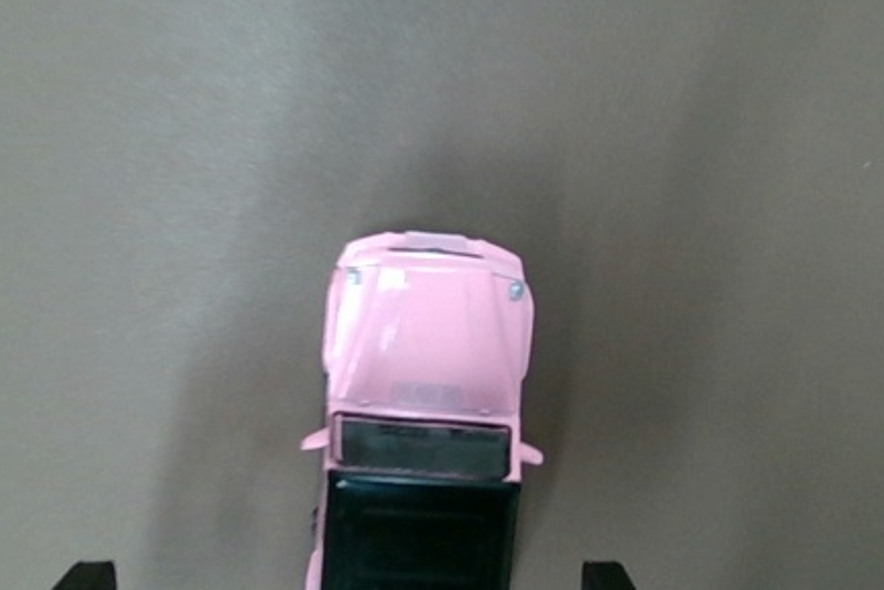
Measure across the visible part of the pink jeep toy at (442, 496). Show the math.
Actual span ~ 4.1 cm
Edge pixels: (325, 494), (518, 498)
Span in the image = sqrt((518 - 325)**2 + (498 - 494)**2) = 193 px
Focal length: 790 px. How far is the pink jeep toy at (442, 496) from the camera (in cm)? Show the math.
Distance from the camera = focal length * actual span / span in the image = 790 * 4.1 / 193 = 16.8 cm
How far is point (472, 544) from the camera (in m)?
0.168
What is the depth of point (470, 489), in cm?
16.7
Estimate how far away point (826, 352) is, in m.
0.222
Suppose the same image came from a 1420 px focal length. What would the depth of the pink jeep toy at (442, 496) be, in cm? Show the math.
Distance from the camera = focal length * actual span / span in the image = 1420 * 4.1 / 193 = 30.2 cm
